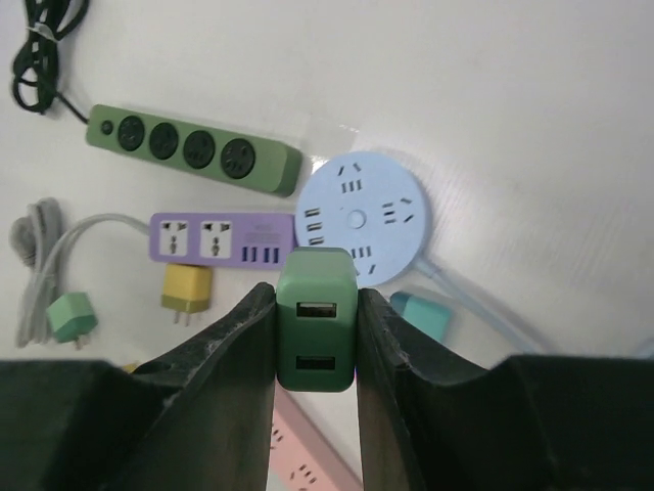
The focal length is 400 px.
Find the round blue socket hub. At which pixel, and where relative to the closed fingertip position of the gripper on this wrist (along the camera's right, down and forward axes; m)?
[361, 218], offset (0.032, -0.037, 0.168)

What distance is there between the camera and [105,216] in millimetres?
455

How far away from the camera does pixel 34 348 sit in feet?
1.649

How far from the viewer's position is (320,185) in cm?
33.1

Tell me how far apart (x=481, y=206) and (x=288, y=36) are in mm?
238

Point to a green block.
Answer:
(318,328)

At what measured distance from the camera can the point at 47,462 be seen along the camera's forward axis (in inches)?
1.15

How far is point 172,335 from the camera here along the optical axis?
0.421 meters

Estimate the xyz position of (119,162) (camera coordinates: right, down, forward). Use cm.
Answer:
(-23.4, -9.1, 45.4)

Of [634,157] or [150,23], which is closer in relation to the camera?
[634,157]

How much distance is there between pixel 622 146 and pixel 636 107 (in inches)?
1.09

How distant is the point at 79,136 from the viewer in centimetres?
47.9

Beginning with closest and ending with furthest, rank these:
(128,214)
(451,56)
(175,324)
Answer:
1. (451,56)
2. (175,324)
3. (128,214)

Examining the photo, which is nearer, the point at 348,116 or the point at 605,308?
the point at 605,308

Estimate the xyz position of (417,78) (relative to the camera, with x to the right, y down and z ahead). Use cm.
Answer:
(7.8, -13.7, 33.3)

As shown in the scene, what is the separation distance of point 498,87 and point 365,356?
29.9 centimetres

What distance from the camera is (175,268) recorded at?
0.388 metres

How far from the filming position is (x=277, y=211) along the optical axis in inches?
14.87

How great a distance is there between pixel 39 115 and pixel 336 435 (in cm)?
61.1
